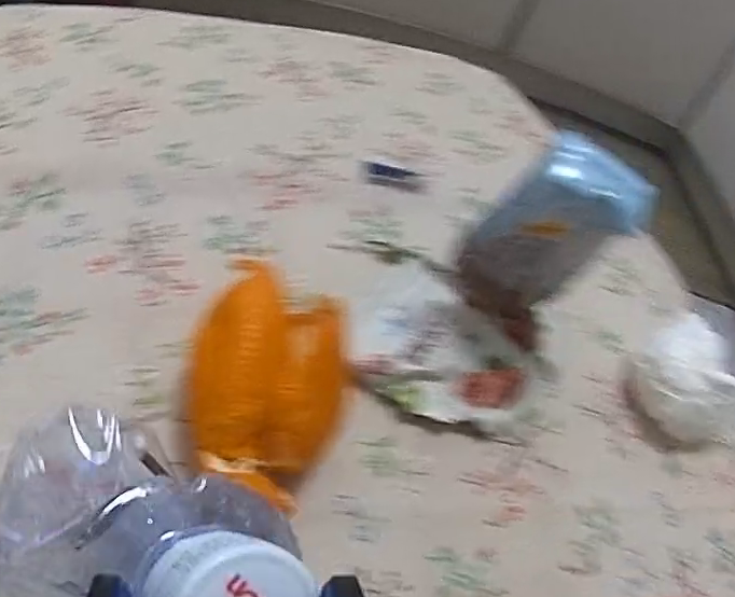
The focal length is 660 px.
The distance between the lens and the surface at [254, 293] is 270 millimetres.
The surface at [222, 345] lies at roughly 250 millimetres from the camera.
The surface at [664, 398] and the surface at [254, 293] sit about 246 millimetres from each other.
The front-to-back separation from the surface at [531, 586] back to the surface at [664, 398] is 72 millimetres.
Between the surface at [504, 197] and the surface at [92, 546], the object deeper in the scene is the surface at [504, 197].
